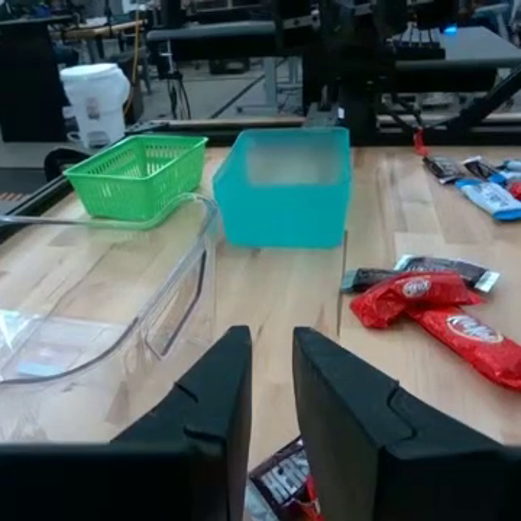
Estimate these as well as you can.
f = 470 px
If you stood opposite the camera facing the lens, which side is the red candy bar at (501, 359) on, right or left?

left

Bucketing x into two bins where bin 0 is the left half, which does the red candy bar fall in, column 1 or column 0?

column 1

